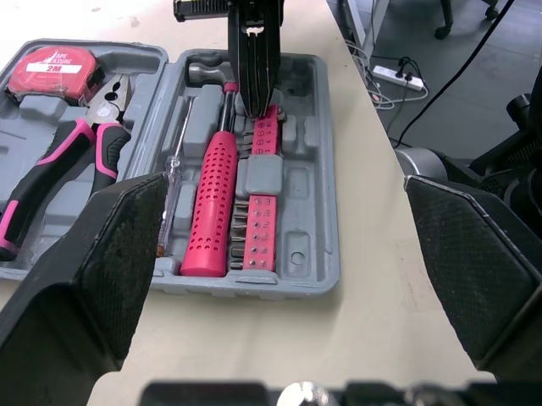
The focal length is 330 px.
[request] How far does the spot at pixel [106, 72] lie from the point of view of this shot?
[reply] Around 264 mm.
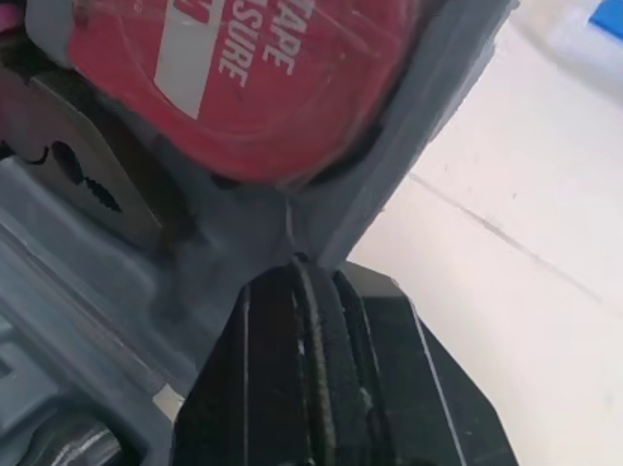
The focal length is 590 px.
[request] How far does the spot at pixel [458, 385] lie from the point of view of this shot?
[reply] Around 65 mm.
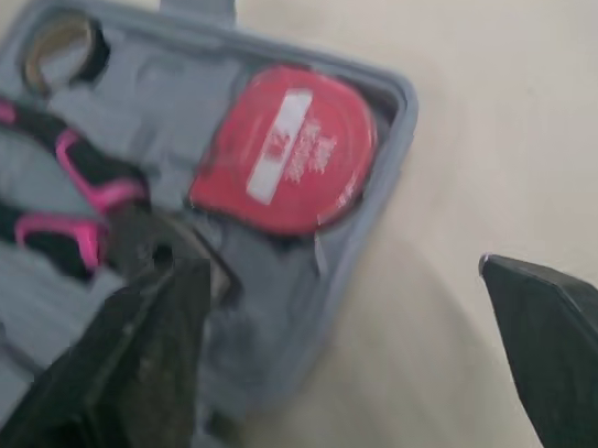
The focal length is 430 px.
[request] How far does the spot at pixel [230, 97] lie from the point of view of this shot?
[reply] Around 160 mm.
